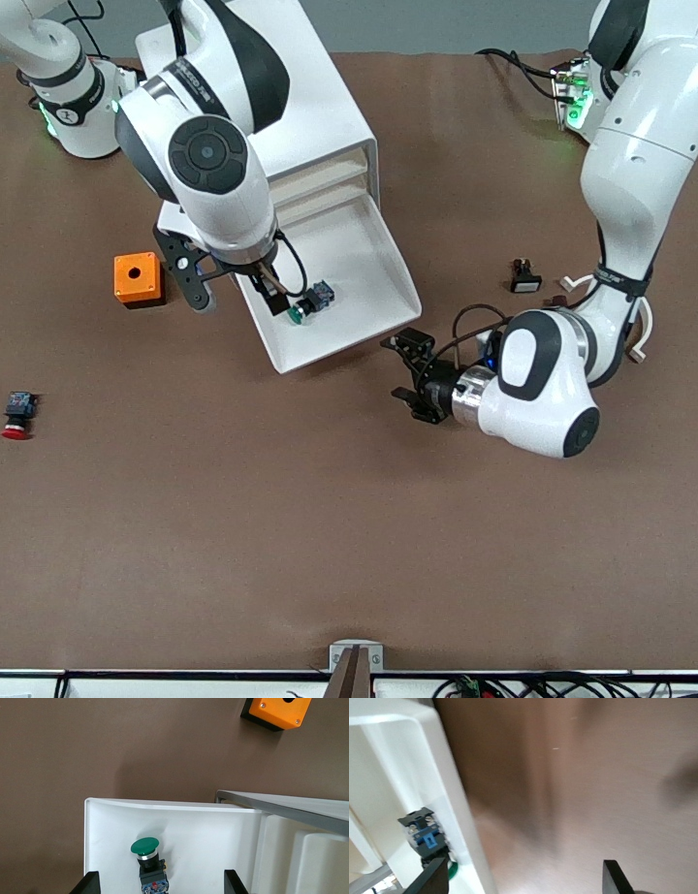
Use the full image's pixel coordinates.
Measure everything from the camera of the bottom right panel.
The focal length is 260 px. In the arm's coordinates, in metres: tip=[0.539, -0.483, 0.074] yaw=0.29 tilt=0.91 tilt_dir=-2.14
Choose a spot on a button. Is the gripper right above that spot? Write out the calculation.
Button: pixel (425, 836)
Going straight down, the gripper lands at: (598, 810)
Offset right in the image: about -0.131 m
Offset up in the image: about -0.055 m
Image right, in the arm's axes = (cos(yaw), sin(yaw)) = (cos(0.29), sin(0.29)) = (0.958, 0.286)
Image up, in the arm's axes = (-sin(yaw), cos(yaw)) = (-0.286, 0.958)
Move = offset right * image right + offset up * image up = -0.131 * (0.958, 0.286) + (-0.055) * (-0.286, 0.958) = (-0.110, -0.090) m
New position = tip + move = (0.539, -0.483) + (-0.110, -0.090) = (0.429, -0.573) m
Length of the move = sqrt((-0.110)^2 + (-0.090)^2) = 0.142 m
Lined up (within 0.02 m)? 0.142 >= 0.02, so no
